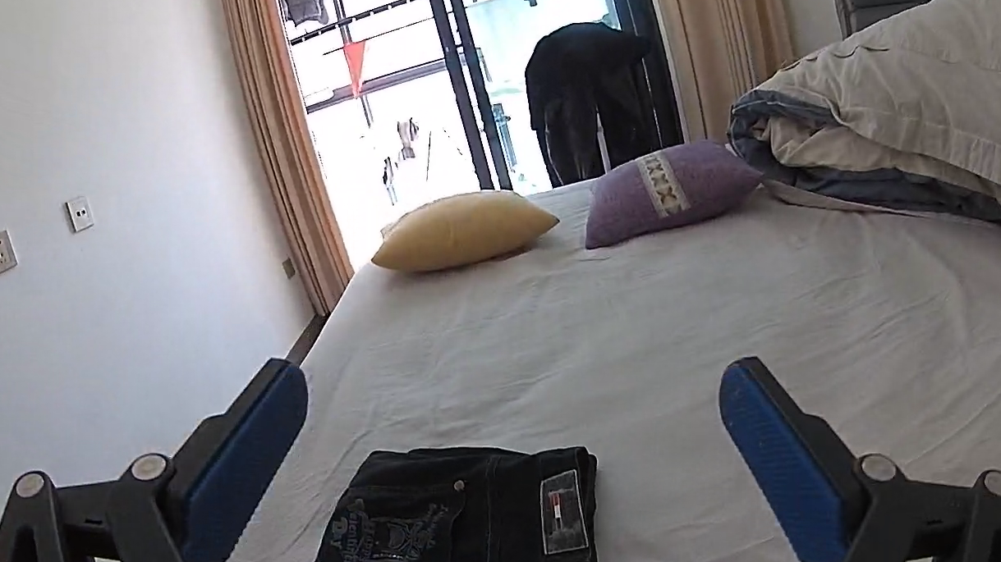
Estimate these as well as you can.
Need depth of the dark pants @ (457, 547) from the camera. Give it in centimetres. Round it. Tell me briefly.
From the viewpoint of this photo, the dark pants @ (457, 547) is 37 cm away.
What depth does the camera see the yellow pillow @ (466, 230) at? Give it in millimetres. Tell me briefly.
The yellow pillow @ (466, 230) lies at roughly 1125 mm from the camera.
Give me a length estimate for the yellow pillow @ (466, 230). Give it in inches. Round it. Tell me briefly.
The span of the yellow pillow @ (466, 230) along its longest direction is 16 in.
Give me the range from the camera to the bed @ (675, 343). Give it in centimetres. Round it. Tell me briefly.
The bed @ (675, 343) sits 66 cm from the camera.
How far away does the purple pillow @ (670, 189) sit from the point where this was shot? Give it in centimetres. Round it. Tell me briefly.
Along the camera's viewing axis, the purple pillow @ (670, 189) is 110 cm out.
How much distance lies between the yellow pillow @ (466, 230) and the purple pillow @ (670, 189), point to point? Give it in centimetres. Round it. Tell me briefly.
Measured in 3D, the distance from the yellow pillow @ (466, 230) to the purple pillow @ (670, 189) is 47 cm.
